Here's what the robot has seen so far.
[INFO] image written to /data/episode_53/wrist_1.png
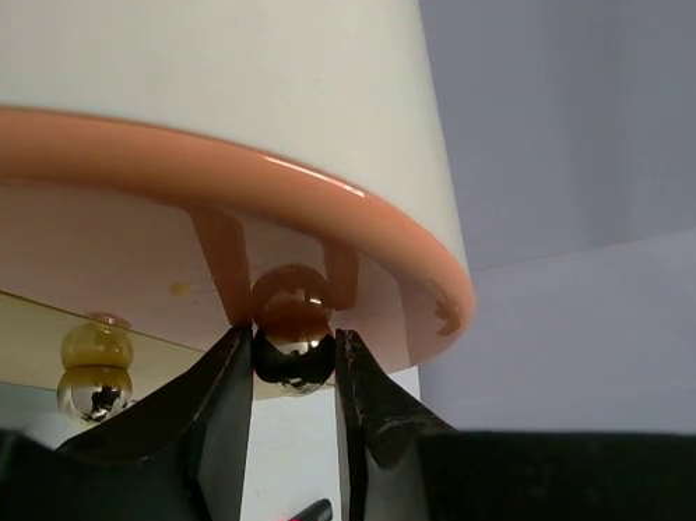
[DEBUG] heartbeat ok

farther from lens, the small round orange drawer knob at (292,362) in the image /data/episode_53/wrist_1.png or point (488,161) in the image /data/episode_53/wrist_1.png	point (488,161) in the image /data/episode_53/wrist_1.png
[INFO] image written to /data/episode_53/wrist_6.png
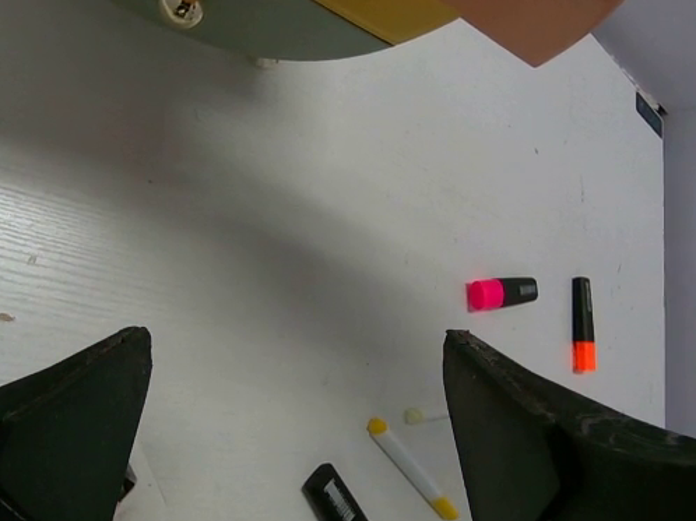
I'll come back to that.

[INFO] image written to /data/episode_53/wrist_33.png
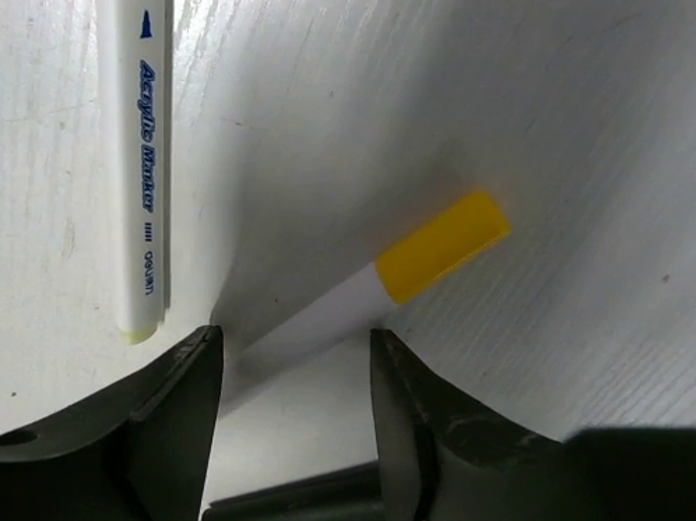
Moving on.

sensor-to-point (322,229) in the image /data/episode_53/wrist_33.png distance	0.13 m
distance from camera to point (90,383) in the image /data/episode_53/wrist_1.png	0.16 m
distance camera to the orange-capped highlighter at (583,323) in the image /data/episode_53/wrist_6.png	0.62 m
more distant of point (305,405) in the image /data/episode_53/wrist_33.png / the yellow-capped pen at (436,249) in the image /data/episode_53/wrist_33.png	point (305,405) in the image /data/episode_53/wrist_33.png
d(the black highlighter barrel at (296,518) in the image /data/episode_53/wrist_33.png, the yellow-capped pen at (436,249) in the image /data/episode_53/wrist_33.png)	0.11 m
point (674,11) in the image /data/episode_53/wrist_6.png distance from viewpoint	0.74 m
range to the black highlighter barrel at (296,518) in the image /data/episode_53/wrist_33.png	0.18 m
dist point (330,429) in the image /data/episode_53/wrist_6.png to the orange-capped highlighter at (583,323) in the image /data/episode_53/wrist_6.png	0.37 m
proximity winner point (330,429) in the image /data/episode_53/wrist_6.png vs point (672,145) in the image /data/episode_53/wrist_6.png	point (330,429) in the image /data/episode_53/wrist_6.png
